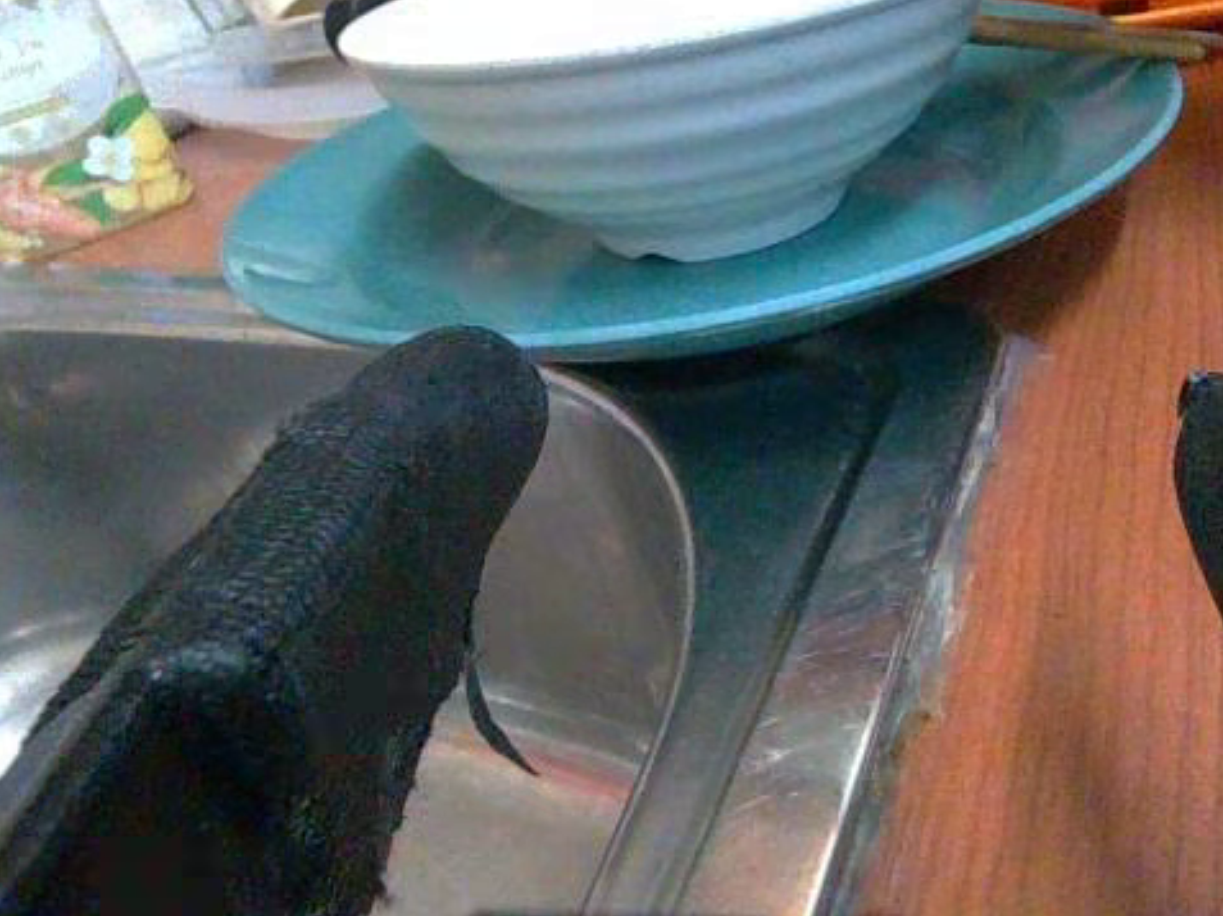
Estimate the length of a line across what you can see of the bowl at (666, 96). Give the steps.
True span ~ 11.9 cm
Endpoints: (421, 138), (962, 47)
Span in the image = sqrt((962 - 421)**2 + (138 - 47)**2) = 549 px
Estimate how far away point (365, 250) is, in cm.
25.8
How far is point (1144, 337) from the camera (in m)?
0.22
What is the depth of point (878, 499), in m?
0.18
